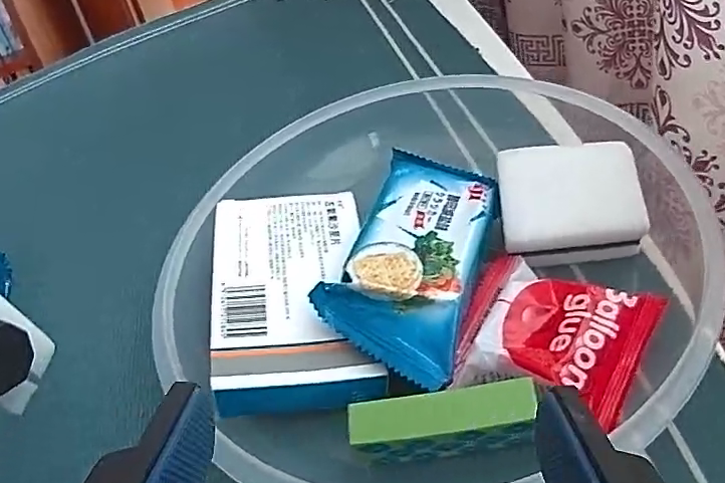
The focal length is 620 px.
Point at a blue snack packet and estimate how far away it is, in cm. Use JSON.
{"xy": [411, 268], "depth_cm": 22.0}
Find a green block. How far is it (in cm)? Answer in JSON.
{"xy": [478, 418], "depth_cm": 18.3}
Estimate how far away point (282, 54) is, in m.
0.455
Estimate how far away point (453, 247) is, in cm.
22.8
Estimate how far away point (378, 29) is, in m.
0.449
